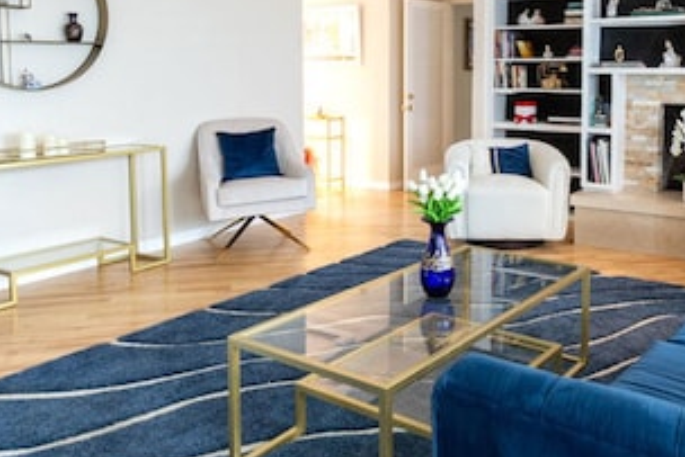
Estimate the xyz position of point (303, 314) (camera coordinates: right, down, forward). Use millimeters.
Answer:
(-123, 277, 2521)

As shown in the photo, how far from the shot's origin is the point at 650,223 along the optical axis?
451 centimetres

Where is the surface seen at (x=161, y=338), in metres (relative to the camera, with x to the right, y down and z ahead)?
(-0.78, 0.47, 3.38)

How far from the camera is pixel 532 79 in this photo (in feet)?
18.7

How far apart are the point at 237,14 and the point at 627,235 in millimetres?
3147

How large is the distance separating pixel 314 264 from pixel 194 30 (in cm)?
186

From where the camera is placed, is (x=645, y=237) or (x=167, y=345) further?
(x=645, y=237)

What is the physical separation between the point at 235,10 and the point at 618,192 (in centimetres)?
305

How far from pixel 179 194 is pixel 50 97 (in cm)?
113

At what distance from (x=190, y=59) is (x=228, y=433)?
3191 millimetres

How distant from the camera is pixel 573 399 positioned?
3.62 feet

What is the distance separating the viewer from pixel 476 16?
5.60 m

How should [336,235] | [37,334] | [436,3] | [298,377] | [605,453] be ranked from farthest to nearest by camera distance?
[436,3], [336,235], [37,334], [298,377], [605,453]

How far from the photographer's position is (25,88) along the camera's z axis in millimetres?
4184

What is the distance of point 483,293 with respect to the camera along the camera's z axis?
9.16 feet

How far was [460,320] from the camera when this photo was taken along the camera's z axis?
98.8 inches

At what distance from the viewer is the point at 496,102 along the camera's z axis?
575 cm

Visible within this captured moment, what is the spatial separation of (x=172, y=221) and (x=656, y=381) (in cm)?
386

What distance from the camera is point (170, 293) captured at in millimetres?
4064

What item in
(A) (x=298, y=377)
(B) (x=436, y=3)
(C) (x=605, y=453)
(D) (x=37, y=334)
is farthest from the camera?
(B) (x=436, y=3)

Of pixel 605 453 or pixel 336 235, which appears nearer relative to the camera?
pixel 605 453

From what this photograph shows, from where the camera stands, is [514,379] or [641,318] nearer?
[514,379]

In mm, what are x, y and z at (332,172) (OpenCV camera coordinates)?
(-87, -594, 7465)
